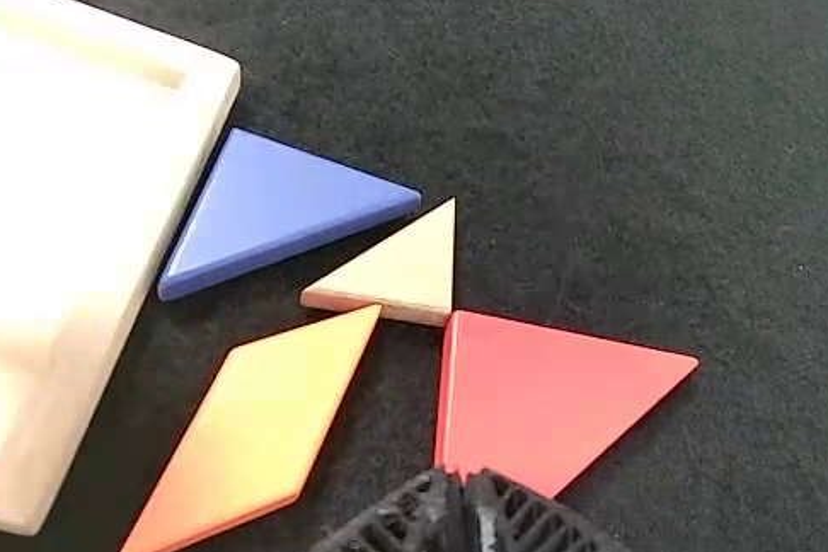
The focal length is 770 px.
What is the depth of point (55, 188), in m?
0.166
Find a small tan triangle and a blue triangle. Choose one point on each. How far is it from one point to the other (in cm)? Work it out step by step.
Small tan triangle: at (397, 270), depth ≈ 18.3 cm
Blue triangle: at (271, 205), depth ≈ 17.7 cm
Offset across the image ≈ 3.1 cm
Depth offset = 18.3 - 17.7 = 0.6 cm
Total distance = √(offset across the image² + depth offset²) = √(3.1² + 0.6²) = 3.2 cm
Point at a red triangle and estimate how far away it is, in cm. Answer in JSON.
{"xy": [542, 389], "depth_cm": 18.0}
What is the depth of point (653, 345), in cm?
20.4
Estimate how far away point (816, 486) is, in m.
0.204
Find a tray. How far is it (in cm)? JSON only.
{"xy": [63, 237], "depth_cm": 16.2}
